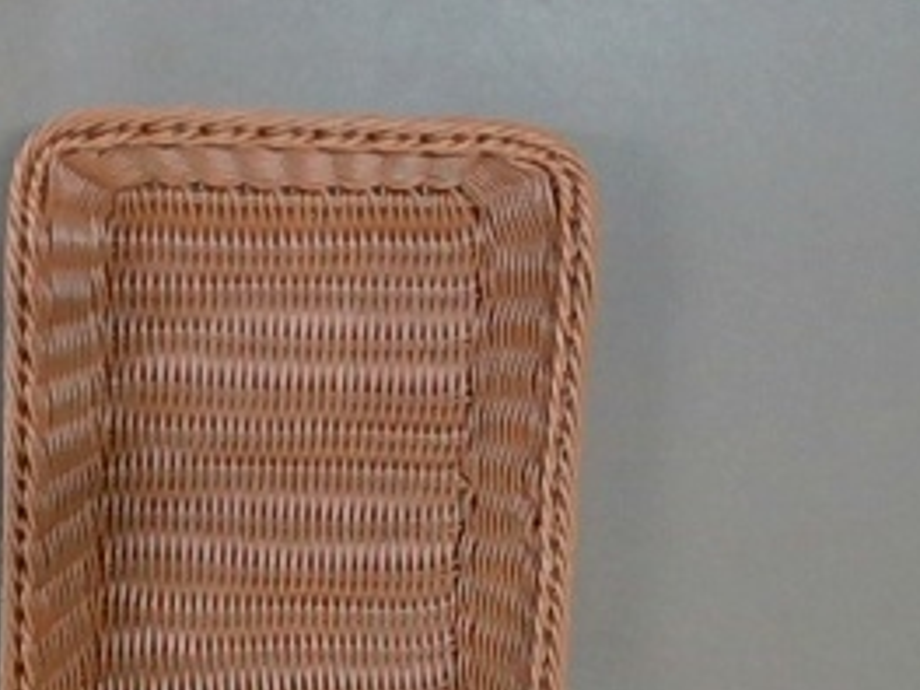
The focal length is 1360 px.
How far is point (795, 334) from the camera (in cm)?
63.1
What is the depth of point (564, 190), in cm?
56.4
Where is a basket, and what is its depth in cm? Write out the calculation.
Position in the image: (299, 330)
Endpoints: (10, 492), (573, 510)
Span in pixels = √((573 − 10)² + (510 − 492)²) = 563 px
True span ≈ 24.1 cm
Depth = focal length × true span / span in pixels = 1360 × 24.1 / 563 = 58.2 cm
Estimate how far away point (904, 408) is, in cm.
63.6
